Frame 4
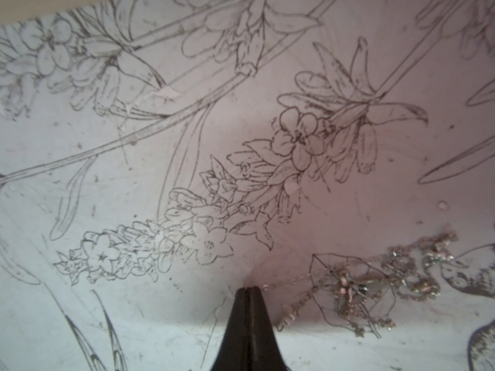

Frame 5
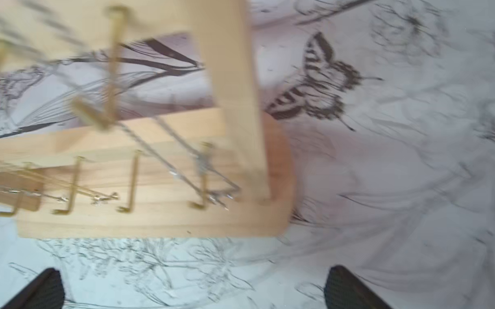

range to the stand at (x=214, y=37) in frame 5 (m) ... 0.061
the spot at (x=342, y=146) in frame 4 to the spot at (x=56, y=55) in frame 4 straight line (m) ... 0.116
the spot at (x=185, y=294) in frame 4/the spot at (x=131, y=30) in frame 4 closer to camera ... spot at (x=131, y=30) in frame 4
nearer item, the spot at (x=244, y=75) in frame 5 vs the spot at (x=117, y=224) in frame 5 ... spot at (x=244, y=75) in frame 5
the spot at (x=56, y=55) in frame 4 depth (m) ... 0.080
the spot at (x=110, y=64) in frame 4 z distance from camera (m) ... 0.080
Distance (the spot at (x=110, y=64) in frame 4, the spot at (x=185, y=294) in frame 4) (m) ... 0.097
